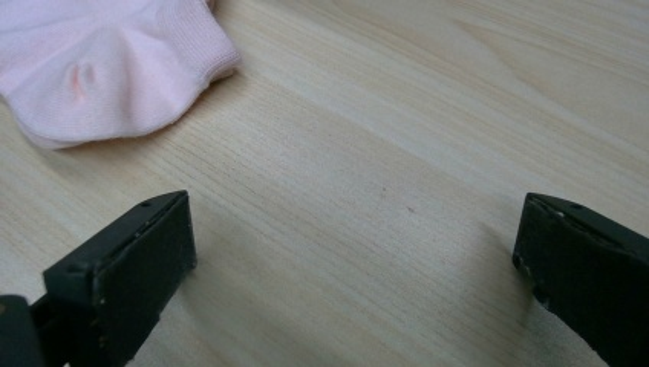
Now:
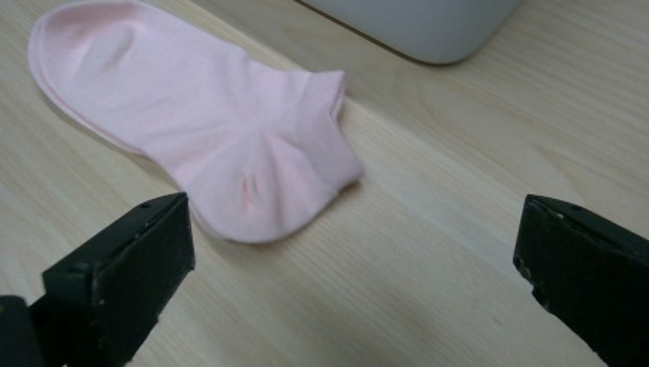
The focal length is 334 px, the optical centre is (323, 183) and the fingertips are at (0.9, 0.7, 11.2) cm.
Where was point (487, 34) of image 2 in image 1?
out of view
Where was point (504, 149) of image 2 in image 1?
[418, 26]
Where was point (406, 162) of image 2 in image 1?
[300, 50]
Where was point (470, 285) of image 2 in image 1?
[379, 173]
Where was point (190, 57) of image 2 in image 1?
out of view
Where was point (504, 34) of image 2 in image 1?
out of view
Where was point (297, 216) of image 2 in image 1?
[156, 114]
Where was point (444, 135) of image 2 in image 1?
[347, 18]
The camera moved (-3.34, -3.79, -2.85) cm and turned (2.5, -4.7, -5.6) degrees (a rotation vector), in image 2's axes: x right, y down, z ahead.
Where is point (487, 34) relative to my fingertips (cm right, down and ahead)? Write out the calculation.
Same point in image 1: out of view, so can't triangulate
Depth by eye ≈ 18.3 cm
Right of the camera ≈ 9.1 cm
Down from the camera ≈ -8.3 cm
From the fingertips = (right, down, depth) - fingertips = (9.1, -8.3, 18.3) - (0.9, 0.7, 11.2) = (8.2, -9.0, 7.1) cm
Is that point where the fingertips would close? no
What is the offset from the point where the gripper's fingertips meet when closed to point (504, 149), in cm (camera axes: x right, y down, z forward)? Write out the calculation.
Same point in image 1: (418, 26)
Lens distortion: small
Corrected for the turn = (418, 26) rotated by (-2.5, 4.7, 5.6) degrees = (461, 51)
Disparity in y = 51 - 149 = -98 px
Pixels from centre = 51 - 183 = -132 px
Depth = (focal length · move down - pixels from centre · move ahead) / disparity = (334 · (-3.79) - (-132) · (-2.85)) / (-98) = (-1265.86 - 376.2) / (-98) = -1642.06 / (-98) = 16.8 cm
Right of the camera = (x - centre x) · depth / focal length = (504 - 323) · 16.8 / 334 = 9.1 cm
Down from the camera = (y - centre y) · depth / focal length = (149 - 183) · 16.8 / 334 = -1.7 cm
From the fingertips = (right, down, depth) - fingertips = (9.1, -1.7, 16.8) - (0.9, 0.7, 11.2) = (8.2, -2.4, 5.6) cm
Is that point where the fingertips would close? no
